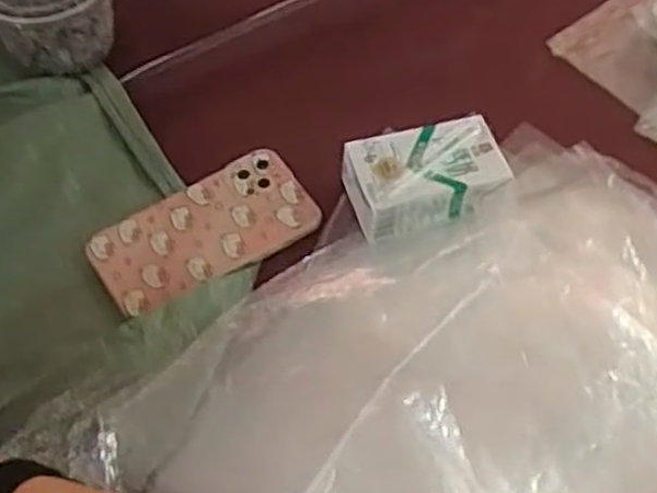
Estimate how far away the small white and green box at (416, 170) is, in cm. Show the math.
Edges: (346, 195), (505, 159)
True size: about 12.0 cm
Apparent size = sqrt((505 - 346)^2 + (195 - 159)^2) = 163 px
Focal length: about 830 px
Distance = focal length * true size / apparent size = 830 * 12.0 / 163 = 61.1 cm
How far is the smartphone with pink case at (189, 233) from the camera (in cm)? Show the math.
Edges: (105, 287), (301, 183)
True size: about 16.2 cm
Apparent size = sqrt((301 - 105)^2 + (287 - 183)^2) = 222 px
Distance = focal length * true size / apparent size = 830 * 16.2 / 222 = 60.6 cm
